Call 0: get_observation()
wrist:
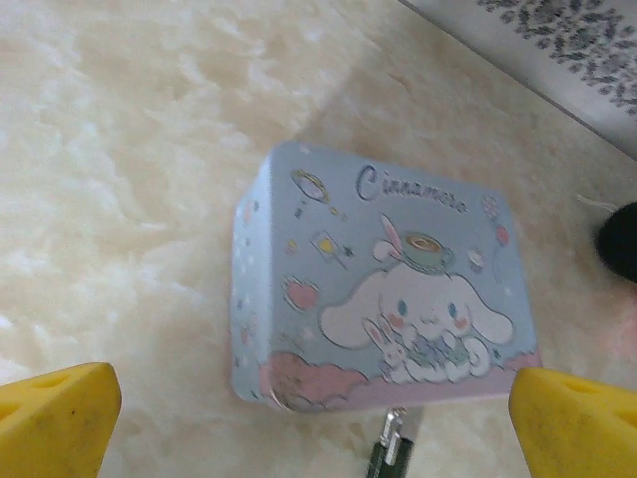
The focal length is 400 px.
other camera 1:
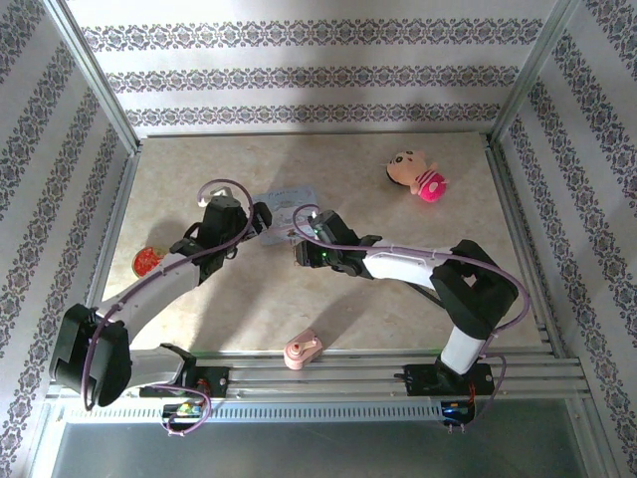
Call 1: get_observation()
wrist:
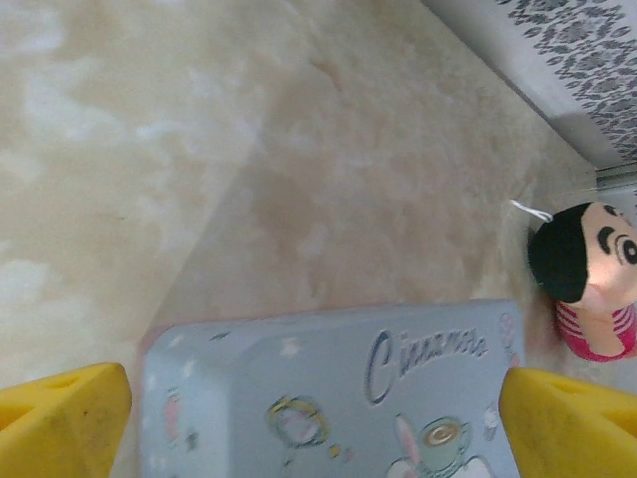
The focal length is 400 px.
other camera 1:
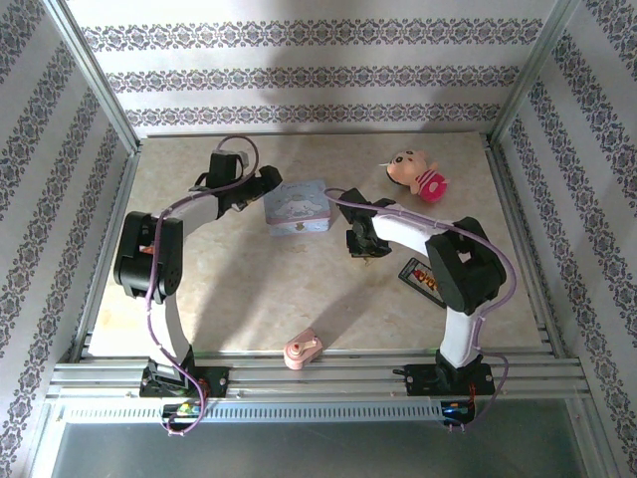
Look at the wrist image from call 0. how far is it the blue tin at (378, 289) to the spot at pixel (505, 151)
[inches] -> The distance is about 12.3in.
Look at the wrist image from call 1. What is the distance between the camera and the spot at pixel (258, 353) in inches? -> Roughly 4.0in.
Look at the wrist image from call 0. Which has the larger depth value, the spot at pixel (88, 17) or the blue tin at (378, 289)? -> The spot at pixel (88, 17) lies farther out.
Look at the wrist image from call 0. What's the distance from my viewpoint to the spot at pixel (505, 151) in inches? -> Roughly 16.9in from the viewpoint.
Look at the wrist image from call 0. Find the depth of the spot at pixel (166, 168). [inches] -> That's 9.6in.
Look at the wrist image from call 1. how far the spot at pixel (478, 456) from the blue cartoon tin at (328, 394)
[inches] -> The distance is about 3.7in.
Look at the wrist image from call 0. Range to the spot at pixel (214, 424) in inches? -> 8.3in from the camera.
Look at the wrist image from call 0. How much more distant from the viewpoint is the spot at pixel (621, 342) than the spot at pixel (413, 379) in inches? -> About 8.9in.
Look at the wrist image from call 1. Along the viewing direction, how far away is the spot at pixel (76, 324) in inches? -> 5.4in from the camera.
